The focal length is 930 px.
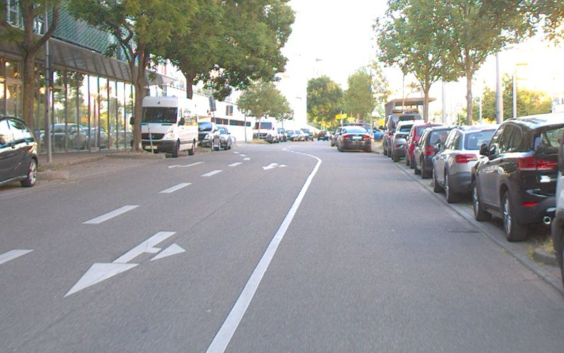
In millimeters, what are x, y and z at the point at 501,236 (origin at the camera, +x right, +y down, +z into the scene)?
(3067, 795, 12860)

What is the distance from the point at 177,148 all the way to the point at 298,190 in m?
19.0

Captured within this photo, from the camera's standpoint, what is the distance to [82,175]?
26.8 metres

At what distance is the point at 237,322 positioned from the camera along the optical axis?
7.55 m

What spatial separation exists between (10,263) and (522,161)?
6.34 m

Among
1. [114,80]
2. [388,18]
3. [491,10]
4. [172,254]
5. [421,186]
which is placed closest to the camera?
[491,10]

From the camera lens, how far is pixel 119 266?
10.3 meters

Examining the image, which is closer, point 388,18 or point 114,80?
point 388,18

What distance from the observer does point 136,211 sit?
16566 mm

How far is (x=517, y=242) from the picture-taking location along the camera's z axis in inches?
477

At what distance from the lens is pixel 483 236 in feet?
43.4

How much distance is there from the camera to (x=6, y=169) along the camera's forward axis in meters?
19.8

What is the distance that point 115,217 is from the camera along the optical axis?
15456mm

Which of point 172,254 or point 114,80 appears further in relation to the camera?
point 114,80

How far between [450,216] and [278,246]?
486 cm

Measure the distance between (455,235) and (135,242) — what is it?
4452 mm

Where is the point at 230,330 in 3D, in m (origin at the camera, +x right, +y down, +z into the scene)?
(-0.39, 1.13, 7.29)

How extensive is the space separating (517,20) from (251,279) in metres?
5.11

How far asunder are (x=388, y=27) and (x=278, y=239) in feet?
76.3

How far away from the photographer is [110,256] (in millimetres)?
11008

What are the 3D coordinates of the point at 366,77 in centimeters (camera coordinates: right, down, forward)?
(697, -773, 7579)

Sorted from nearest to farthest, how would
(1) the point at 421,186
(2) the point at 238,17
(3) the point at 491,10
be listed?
(3) the point at 491,10 < (1) the point at 421,186 < (2) the point at 238,17

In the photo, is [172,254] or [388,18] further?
[388,18]
